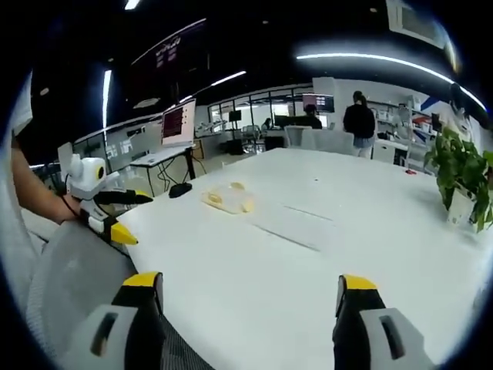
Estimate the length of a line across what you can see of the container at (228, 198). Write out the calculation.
True size: about 16.3 cm
Edge pixels: (202, 198), (253, 198)
Size in the image = 253 - 202 = 51 px
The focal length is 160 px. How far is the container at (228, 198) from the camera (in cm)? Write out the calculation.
Depth = focal length * true size / size in the image = 160 * 16.3 / 51 = 51.1 cm
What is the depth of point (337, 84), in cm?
335.5
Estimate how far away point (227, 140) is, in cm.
510.7
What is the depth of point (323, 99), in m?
2.314
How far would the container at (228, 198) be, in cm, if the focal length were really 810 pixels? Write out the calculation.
Depth = focal length * true size / size in the image = 810 * 16.3 / 51 = 258.9 cm
